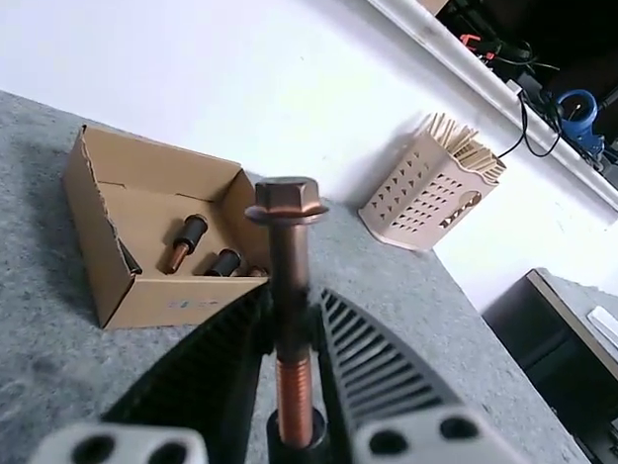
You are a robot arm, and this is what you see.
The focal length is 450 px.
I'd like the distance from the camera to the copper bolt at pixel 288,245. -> about 4.3 inches
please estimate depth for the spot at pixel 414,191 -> about 26.0 inches
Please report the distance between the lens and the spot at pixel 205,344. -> about 4.1 inches
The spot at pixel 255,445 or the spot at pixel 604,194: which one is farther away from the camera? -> the spot at pixel 604,194
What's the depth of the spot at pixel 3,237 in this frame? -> about 11.1 inches
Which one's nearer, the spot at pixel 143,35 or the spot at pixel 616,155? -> the spot at pixel 143,35
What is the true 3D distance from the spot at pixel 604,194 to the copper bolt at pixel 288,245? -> about 46.1 inches
